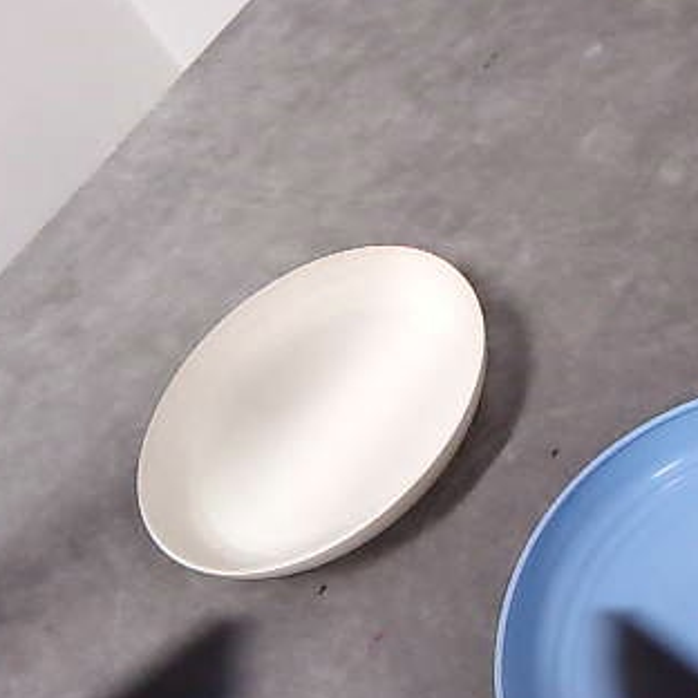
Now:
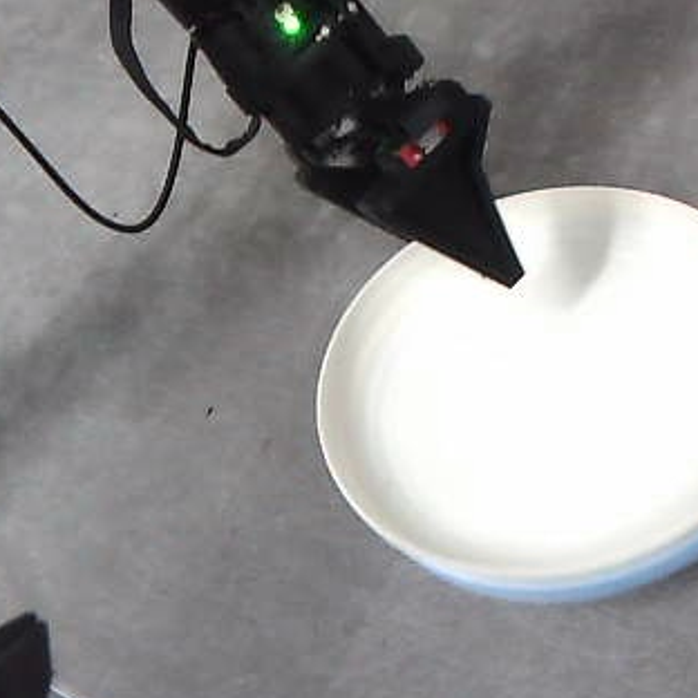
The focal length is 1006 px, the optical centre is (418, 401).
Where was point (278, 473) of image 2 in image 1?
[389, 680]
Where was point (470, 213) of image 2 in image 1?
moved
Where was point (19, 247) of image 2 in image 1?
[164, 380]
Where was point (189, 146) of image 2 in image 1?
hidden
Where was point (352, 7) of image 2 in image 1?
moved
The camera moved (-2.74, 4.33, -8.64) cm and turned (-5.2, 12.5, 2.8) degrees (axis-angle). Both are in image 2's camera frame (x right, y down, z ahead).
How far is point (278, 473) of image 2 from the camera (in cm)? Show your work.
Match in image 1: (389, 680)
Lens distortion: small
With the camera's turn undone = (389, 680) rotated by (5.2, -12.5, -2.8) degrees = (179, 597)
Shift in y = 597 − 473 = 124 px
Pixels from centre = 597 − 401 = 196 px
Depth = (focal length × move down − pixels from centre × move ahead) / shift = (1006 × 4.33 − 196 × (-8.64)) / 124 = (4355.98 − (-1693.44)) / 124 = 6049.42 / 124 = 48.8 cm
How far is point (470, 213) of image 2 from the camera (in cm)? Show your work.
Match in image 1: it moved, so can't triangulate
Depth ≈ 39.8 cm
